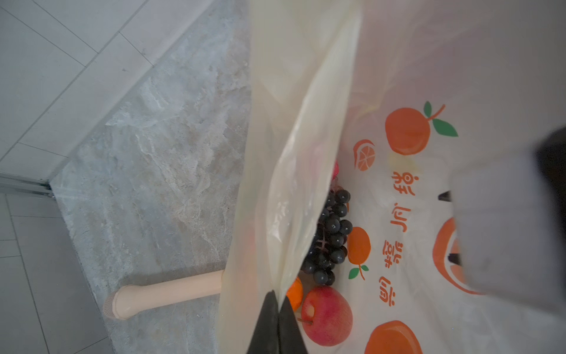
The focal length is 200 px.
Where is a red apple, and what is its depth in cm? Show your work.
Pixel: (327, 311)
Endpoints: (301, 316), (352, 316)
Apparent size = 352 − 301 = 51 px
Real size ≈ 6.4 cm
Depth = focal length × real size / apparent size = 200 × 6.4 / 51 = 25.1 cm
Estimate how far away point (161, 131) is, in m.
0.39
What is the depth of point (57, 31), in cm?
34.9
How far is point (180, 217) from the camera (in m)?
0.35
